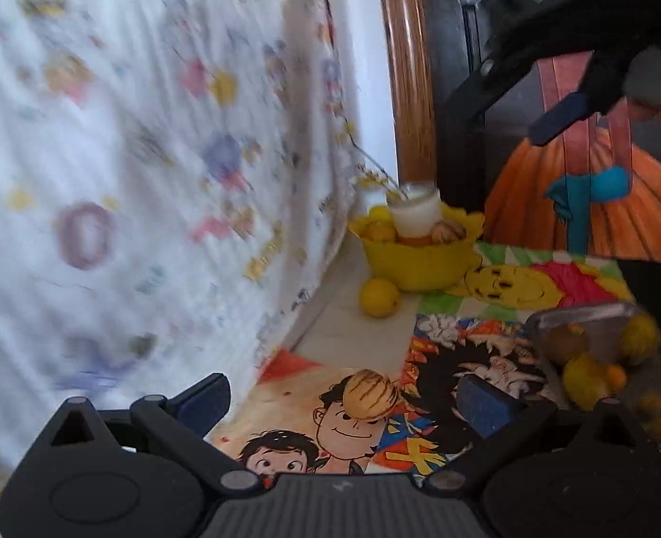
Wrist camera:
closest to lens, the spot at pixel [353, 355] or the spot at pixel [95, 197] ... spot at pixel [95, 197]
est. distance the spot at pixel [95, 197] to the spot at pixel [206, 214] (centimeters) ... 8.8
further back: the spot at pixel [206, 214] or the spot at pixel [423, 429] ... spot at pixel [423, 429]
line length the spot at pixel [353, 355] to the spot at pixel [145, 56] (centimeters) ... 38.4
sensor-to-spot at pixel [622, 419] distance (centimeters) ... 6.2
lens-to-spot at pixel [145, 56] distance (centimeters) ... 17.2
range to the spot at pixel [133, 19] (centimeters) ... 15.8
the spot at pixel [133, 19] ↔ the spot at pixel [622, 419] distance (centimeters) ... 29.7
